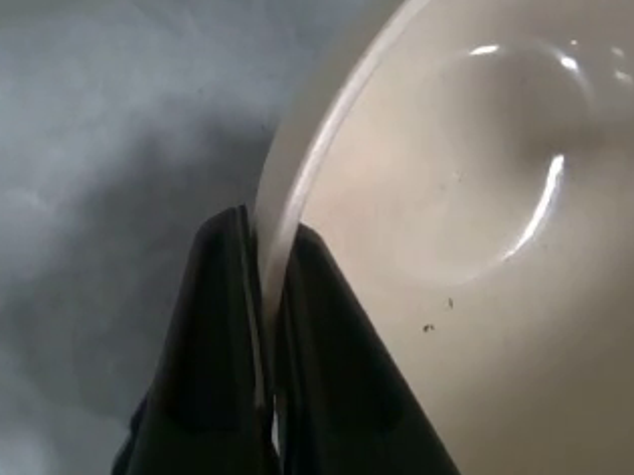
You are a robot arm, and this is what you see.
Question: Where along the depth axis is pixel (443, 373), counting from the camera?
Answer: 16.5 centimetres

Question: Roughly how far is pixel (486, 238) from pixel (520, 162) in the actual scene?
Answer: 2.0 centimetres

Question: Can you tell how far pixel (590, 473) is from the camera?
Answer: 15.3 centimetres

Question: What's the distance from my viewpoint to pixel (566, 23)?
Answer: 15.4 centimetres

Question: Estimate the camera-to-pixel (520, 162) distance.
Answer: 16.7 centimetres

